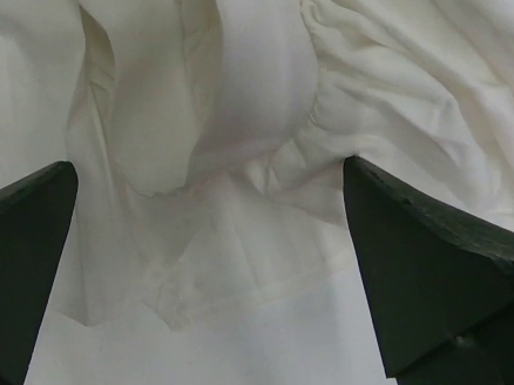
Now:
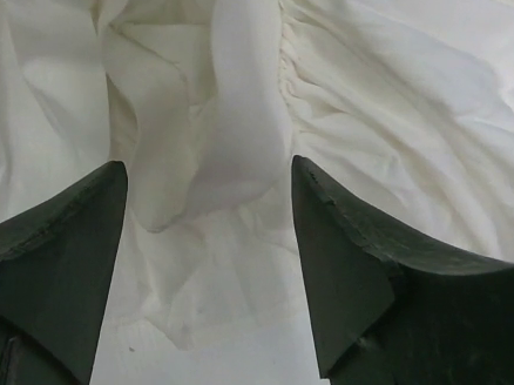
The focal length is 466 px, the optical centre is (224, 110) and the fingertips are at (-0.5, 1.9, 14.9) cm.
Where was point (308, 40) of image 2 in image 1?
out of view
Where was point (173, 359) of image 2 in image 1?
[164, 342]
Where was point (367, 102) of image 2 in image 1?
[417, 32]
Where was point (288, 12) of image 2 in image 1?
out of view
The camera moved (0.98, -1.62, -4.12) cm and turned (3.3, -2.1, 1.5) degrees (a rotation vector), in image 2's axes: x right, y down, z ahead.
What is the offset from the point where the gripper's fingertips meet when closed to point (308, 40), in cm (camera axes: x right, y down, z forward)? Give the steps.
Same point in image 1: out of view, so can't triangulate
Depth: about 19.8 cm
Right of the camera = (x - centre x) * depth / focal length = (308 - 224) * 19.8 / 466 = 3.6 cm
Down from the camera = (y - centre y) * depth / focal length = (40 - 110) * 19.8 / 466 = -3.0 cm
Offset = (right, down, depth) - fingertips = (3.6, -3.0, 19.8) - (-0.5, 1.9, 14.9) = (4.1, -4.9, 4.9) cm
Would closing now pinch that exact spot? no
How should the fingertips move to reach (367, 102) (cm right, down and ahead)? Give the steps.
Same point in image 1: (417, 32)
Lens distortion: small
With the camera's turn undone = (417, 32) rotated by (-3.3, 2.1, -1.5) degrees = (434, 53)
Shift in x = 434 - 367 = 67 px
Pixels from centre = 434 - 224 = 210 px
Depth = (focal length * move right - pixels from centre * move ahead) / shift = (466 * 0.98 - 210 * (-4.12)) / 67 = (456.68 - (-865.2)) / 67 = 1321.88 / 67 = 19.7 cm
Right of the camera = (x - centre x) * depth / focal length = (367 - 224) * 19.7 / 466 = 6.0 cm
Down from the camera = (y - centre y) * depth / focal length = (102 - 110) * 19.7 / 466 = -0.3 cm
Offset = (right, down, depth) - fingertips = (6.0, -0.3, 19.7) - (-0.5, 1.9, 14.9) = (6.5, -2.2, 4.8) cm
Would closing now pinch that exact spot? no
